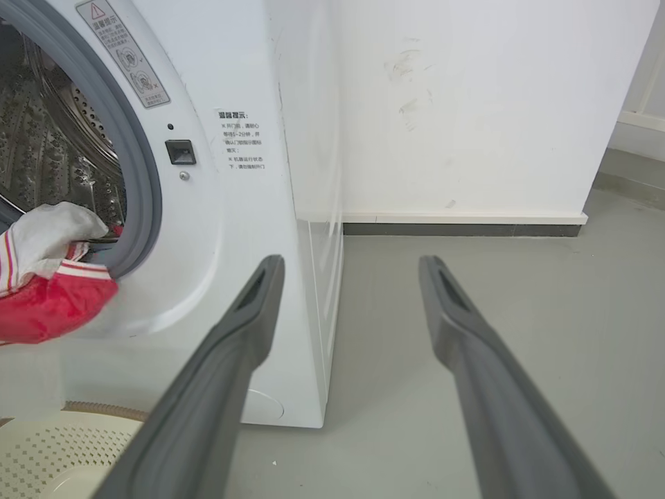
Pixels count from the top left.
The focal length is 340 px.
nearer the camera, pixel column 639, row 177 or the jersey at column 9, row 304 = The jersey at column 9, row 304
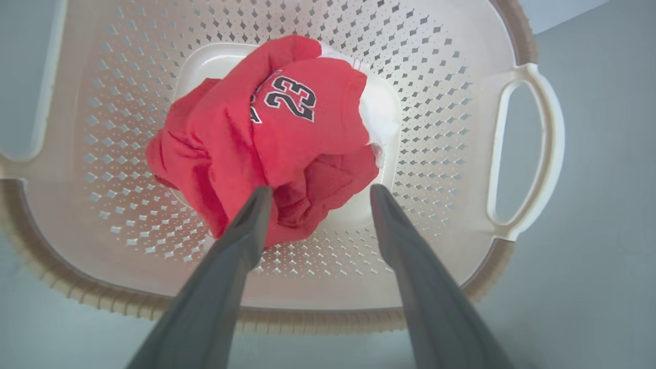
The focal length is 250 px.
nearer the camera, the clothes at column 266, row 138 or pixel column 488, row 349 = Pixel column 488, row 349
